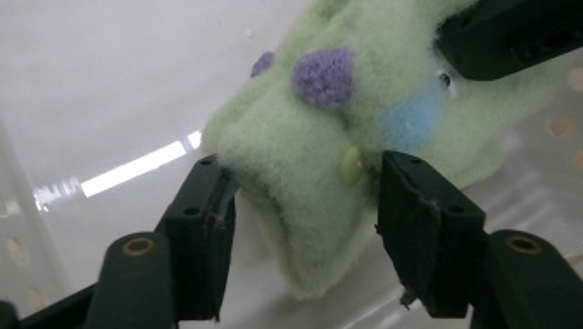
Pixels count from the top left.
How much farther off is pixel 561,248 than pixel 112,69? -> ~35 mm
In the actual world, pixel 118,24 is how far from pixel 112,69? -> ~19 mm
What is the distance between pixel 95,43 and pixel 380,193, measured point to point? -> ~118 mm
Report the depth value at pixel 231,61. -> ~150 mm
